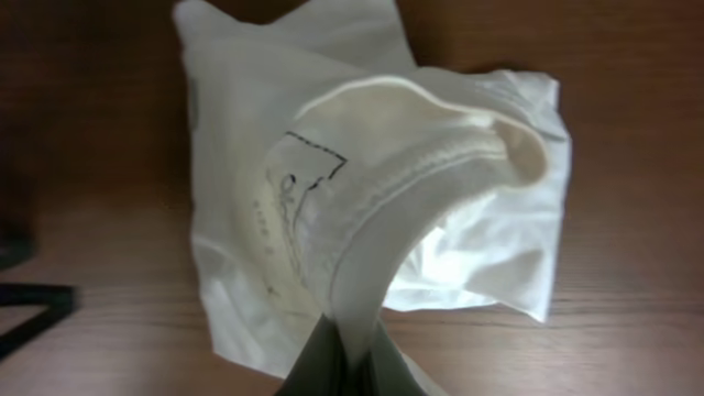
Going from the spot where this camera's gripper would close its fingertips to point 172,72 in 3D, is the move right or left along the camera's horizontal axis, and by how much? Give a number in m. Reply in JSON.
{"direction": "left", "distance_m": 0.117}

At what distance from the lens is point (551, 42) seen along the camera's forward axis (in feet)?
0.749

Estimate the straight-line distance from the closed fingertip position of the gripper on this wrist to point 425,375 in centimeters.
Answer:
19.8

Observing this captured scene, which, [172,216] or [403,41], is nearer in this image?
[403,41]

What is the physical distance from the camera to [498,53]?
9.05 inches

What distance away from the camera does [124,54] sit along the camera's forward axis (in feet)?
0.768

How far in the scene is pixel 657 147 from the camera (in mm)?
236

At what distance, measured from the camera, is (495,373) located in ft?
0.850

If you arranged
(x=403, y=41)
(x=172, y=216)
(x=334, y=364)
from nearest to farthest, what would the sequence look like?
(x=334, y=364), (x=403, y=41), (x=172, y=216)

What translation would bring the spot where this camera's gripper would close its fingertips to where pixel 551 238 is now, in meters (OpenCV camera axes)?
(0.126, -0.009, 0.125)

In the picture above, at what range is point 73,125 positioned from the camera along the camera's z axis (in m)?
0.241

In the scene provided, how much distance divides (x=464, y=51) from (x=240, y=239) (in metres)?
0.181

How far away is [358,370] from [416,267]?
124mm

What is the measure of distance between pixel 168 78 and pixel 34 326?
16.1 centimetres

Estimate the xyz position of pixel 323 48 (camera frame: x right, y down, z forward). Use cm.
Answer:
(-1.5, -9.2, 22.1)

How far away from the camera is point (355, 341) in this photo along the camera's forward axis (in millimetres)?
76

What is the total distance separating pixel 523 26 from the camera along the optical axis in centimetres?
22.7

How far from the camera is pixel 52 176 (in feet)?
0.807

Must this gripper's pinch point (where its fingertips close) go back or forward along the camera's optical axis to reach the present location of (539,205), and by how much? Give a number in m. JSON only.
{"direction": "forward", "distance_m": 0.117}

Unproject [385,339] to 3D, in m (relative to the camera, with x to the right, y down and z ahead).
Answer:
(0.008, 0.030, 0.074)

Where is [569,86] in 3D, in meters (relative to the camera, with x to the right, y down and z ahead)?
(0.144, -0.072, 0.232)

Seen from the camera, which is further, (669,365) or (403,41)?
(669,365)

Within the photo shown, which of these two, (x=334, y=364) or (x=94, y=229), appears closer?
(x=334, y=364)

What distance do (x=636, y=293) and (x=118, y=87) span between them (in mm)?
385

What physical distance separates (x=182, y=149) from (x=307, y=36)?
112 millimetres

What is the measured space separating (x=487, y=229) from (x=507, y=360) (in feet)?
0.397

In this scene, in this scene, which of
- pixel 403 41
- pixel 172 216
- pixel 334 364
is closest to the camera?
pixel 334 364
